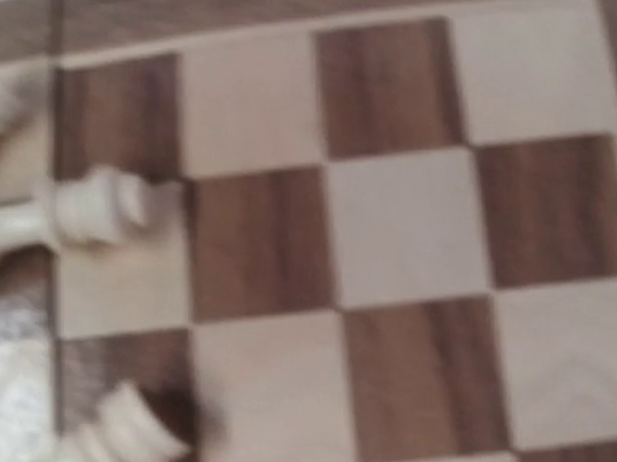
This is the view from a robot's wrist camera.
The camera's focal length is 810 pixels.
Which is nearest the camera out of pixel x=112, y=458 and pixel x=554, y=48? -> pixel x=112, y=458
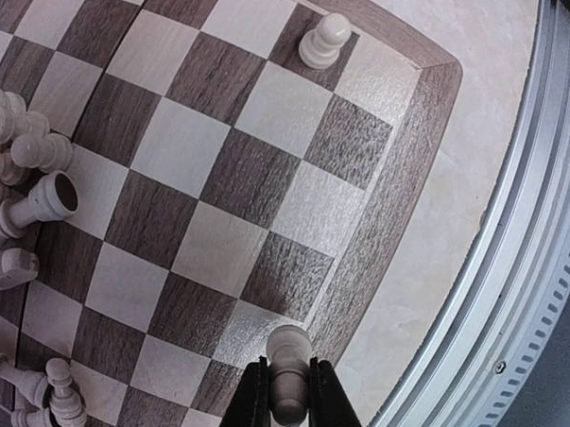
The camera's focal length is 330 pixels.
Which is nearest the camera out of pixel x=31, y=212 and pixel x=363, y=130? -> pixel x=31, y=212
